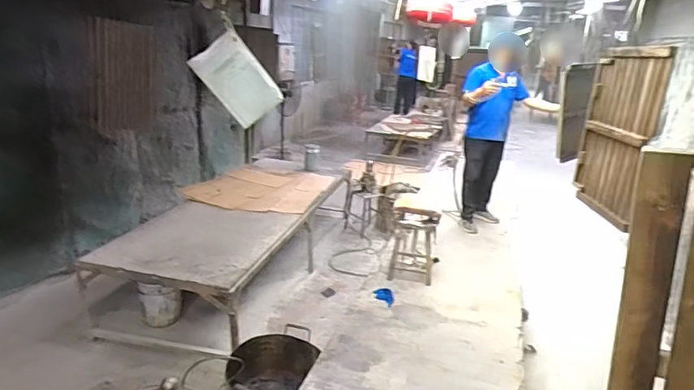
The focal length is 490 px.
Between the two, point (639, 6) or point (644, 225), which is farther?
point (639, 6)

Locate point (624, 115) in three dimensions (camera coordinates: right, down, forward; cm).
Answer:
(131.3, -37.5, 231.0)

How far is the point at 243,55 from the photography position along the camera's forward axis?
1.088 metres

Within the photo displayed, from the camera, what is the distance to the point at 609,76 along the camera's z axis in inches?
93.77

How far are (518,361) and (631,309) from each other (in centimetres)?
211.1

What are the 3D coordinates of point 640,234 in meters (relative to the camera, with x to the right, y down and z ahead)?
(0.403, 0.054, 0.670)

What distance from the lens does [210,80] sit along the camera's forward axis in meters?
1.076

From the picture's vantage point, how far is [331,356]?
2.541m

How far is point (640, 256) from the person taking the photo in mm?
674

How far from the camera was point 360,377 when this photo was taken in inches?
95.55

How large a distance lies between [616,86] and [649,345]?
6.552ft

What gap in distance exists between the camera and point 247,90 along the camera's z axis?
1.110m

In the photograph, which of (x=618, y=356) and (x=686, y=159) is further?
(x=618, y=356)

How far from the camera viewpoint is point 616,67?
2.343 metres

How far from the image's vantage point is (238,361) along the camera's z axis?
2761mm

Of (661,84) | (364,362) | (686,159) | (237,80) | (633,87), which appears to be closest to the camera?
(686,159)

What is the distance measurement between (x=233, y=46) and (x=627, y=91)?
6.414 feet

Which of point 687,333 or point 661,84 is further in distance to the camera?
point 661,84

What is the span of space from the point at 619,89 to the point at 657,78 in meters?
0.338

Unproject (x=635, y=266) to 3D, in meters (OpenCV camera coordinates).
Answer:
(0.402, 0.100, 0.680)

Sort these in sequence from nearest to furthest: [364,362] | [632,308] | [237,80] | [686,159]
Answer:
[686,159]
[632,308]
[237,80]
[364,362]

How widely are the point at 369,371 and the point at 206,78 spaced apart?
185.2cm

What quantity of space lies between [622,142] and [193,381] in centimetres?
242.5
